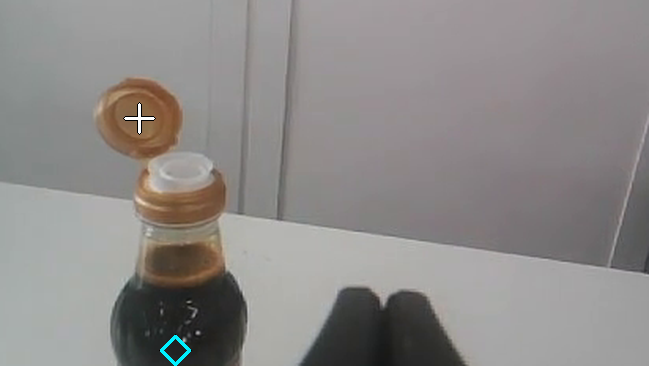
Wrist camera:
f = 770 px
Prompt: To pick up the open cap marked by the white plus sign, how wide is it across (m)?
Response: 0.039 metres

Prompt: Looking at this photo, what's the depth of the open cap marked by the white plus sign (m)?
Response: 0.371 metres

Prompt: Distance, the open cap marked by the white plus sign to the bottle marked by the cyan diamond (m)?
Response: 0.110 metres

